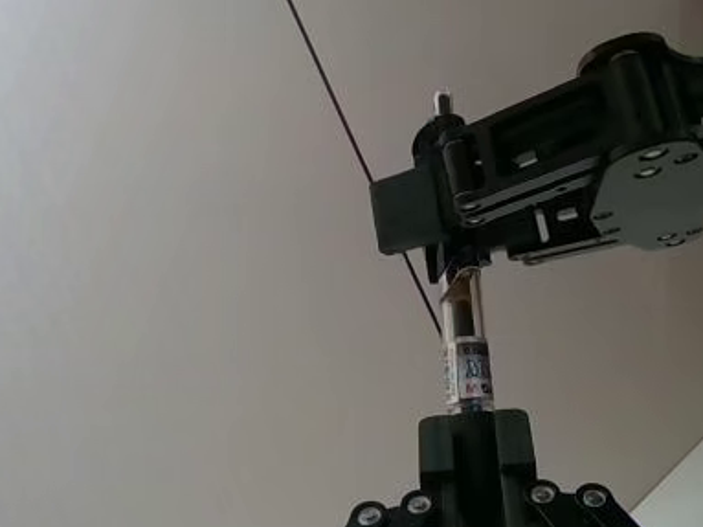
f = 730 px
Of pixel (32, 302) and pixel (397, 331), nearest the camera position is pixel (32, 302).
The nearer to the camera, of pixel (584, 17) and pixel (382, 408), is pixel (382, 408).
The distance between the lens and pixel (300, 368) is 59.1 cm.
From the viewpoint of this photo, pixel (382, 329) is 62.9 cm away.
